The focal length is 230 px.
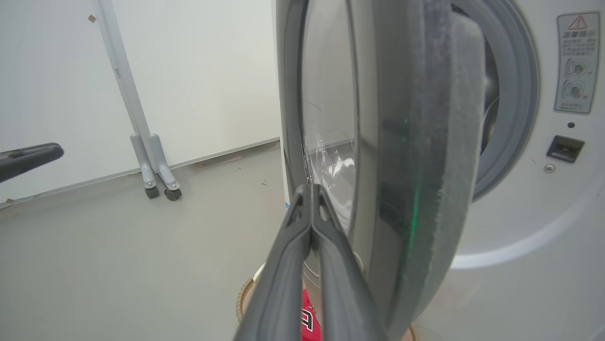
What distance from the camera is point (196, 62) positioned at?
111.6 centimetres

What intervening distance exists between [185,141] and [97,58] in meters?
0.516

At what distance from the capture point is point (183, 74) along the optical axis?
3.801 feet

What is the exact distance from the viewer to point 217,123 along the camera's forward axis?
4.322 feet

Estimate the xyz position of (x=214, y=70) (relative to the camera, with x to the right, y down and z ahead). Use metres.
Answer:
(-0.417, -0.486, 1.151)

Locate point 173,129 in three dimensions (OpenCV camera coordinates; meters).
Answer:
(-0.681, -0.214, 1.258)

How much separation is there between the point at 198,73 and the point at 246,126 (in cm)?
35.1

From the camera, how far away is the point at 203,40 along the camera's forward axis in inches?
42.62

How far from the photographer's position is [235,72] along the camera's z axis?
1.171 metres

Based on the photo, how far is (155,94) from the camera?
1.157 meters

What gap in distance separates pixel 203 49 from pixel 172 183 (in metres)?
0.651

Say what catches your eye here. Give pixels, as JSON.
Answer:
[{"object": "latch socket", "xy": [565, 149]}, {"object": "washing machine", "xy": [543, 222]}]

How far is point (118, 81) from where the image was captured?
3.504 ft

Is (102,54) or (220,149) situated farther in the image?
(220,149)

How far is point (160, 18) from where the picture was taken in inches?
38.55

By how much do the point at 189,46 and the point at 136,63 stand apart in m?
0.238
